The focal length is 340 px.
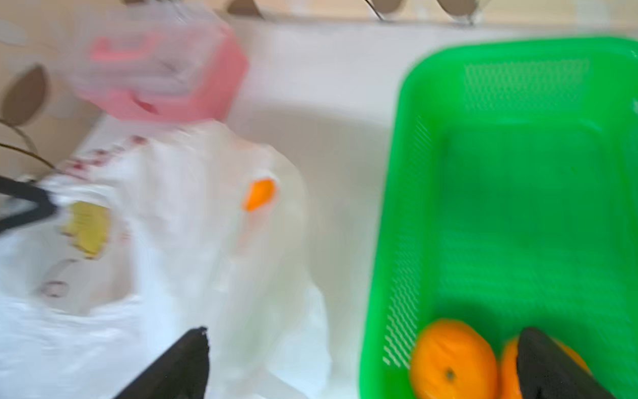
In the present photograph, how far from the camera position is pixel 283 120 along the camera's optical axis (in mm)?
551

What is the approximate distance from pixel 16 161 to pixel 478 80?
78.4 centimetres

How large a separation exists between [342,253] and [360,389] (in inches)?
6.39

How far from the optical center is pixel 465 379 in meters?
0.284

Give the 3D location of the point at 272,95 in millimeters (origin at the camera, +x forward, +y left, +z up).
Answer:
(585, 78, 169)

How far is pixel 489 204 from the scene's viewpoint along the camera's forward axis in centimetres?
37.7

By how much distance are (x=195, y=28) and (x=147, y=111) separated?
5.96 inches

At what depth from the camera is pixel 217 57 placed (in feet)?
1.793

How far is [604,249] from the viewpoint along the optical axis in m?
0.317

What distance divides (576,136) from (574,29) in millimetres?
202

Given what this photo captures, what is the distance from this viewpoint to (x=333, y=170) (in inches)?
18.80

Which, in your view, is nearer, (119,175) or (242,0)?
(119,175)

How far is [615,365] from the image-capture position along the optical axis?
0.286 m

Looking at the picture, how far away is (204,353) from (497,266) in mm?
328

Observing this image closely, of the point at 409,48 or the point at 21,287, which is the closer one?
the point at 21,287

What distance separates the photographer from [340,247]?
0.428 metres

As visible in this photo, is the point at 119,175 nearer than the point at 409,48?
Yes

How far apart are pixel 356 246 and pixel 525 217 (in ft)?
0.634

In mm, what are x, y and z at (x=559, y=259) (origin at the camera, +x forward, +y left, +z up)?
(330, -245, -57)

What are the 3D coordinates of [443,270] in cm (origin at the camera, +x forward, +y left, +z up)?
(37.0, -13.8, -7.0)

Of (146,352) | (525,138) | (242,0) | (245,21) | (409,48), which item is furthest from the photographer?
(245,21)

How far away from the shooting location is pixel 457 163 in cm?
41.1

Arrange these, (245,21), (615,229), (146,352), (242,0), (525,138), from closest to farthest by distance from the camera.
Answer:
1. (146,352)
2. (615,229)
3. (525,138)
4. (242,0)
5. (245,21)
